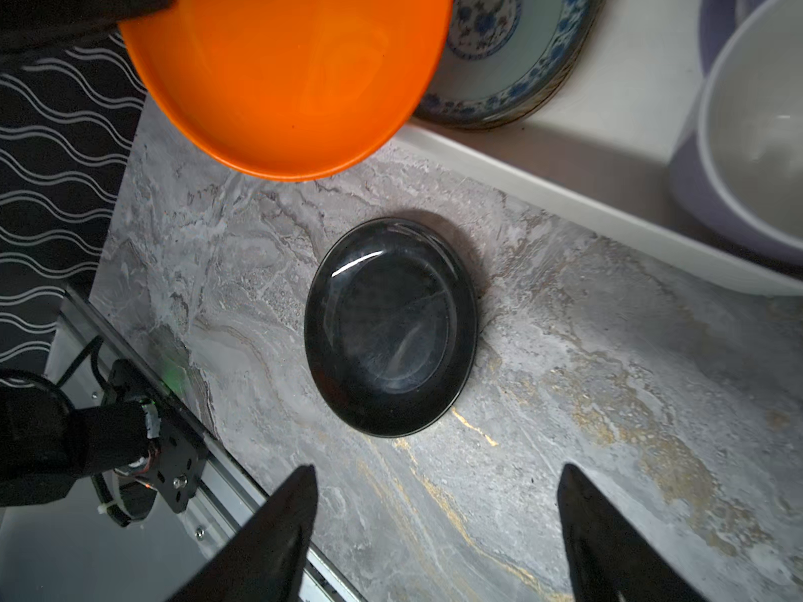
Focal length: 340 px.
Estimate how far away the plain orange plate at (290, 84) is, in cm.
16.1
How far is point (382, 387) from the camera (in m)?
0.26
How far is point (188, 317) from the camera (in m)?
0.38
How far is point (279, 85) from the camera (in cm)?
17.4
